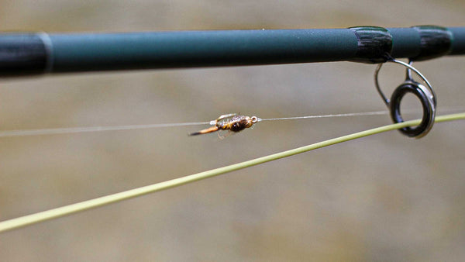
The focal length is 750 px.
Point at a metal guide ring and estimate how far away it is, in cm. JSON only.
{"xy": [415, 91], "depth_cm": 17.3}
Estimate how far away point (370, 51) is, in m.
0.157
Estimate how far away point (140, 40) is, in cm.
13.1
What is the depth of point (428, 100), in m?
0.170
